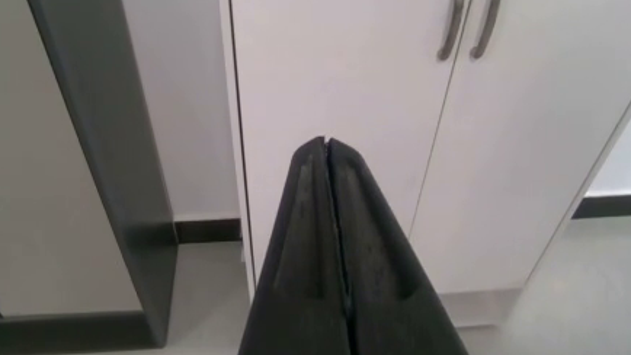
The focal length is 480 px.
Input: How far apart, point to point, are the spot at pixel (313, 85) and the spot at pixel (234, 67) (centimetres)?
Output: The distance is about 8.8 centimetres.
Input: How far apart, point to point, are the spot at pixel (548, 26) and the spot at pixel (263, 92) (centimetres)?
Output: The distance is about 30.7 centimetres.
Input: How far apart, point to point, are the spot at pixel (243, 186) and the spot at pixel (99, 8) (centimetres)?
Output: The distance is about 29.3 centimetres.
Input: Depth reading at the spot at pixel (239, 120) (centimetres)?
Output: It's about 53.5 centimetres away.
Input: Depth ordering question: the spot at pixel (243, 186) in front of the spot at pixel (263, 92) relative to the camera? Return a boolean.
Output: false
Input: Answer this for the image: the spot at pixel (548, 26) closer to the camera than the spot at pixel (99, 8)? Return a boolean.
Output: true
